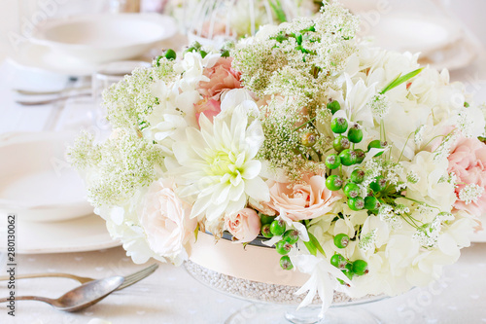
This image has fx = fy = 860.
The span of the green berry cluster @ [352, 160] from edge to edge is 5.6 cm.
The estimated depth of the glass bowl vase @ [266, 286] from the camera is 97.3 cm.
Physically, the cream rose @ [166, 222] is about 9.1 cm in length.
The distance separating the baby's breath sprig @ [118, 165] and the green berry cluster @ [352, 160] is roughly 25.6 cm.
For the baby's breath sprig @ [118, 165], the width is 9.7 cm.
